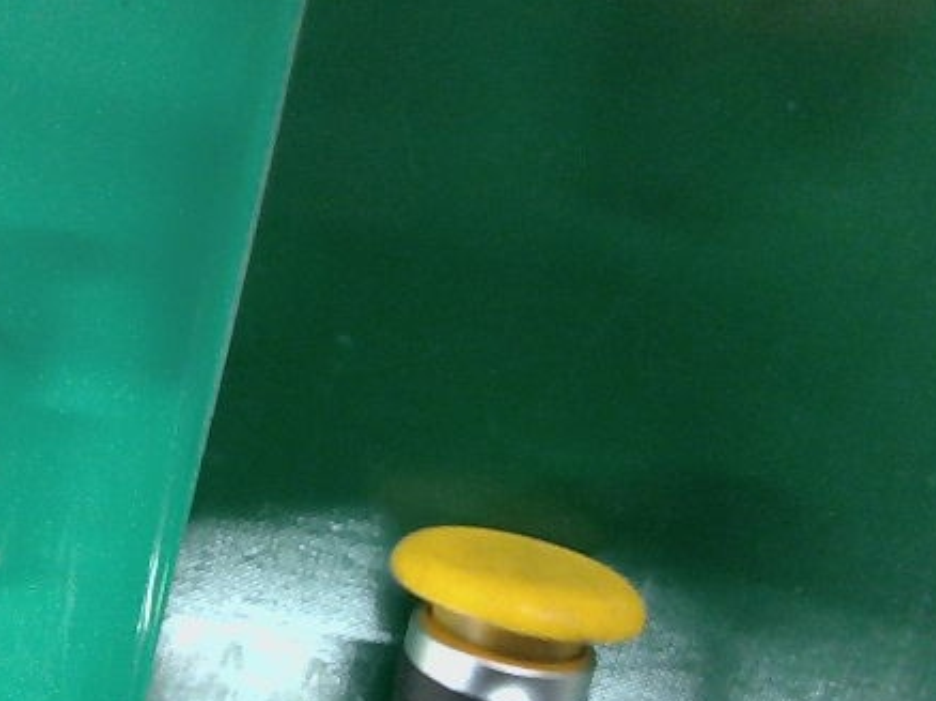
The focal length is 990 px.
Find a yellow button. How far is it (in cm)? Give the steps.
Location: (520, 584)
Opposite edges: (399, 546), (643, 622)
Span in pixels = √((643 − 399)² + (622 − 546)²) = 256 px
Actual span ≈ 4.0 cm
Depth = focal length × actual span / span in pixels = 990 × 4.0 / 256 = 15.5 cm
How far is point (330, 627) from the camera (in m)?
0.167
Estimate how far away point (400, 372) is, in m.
0.158
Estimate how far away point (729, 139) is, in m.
0.149
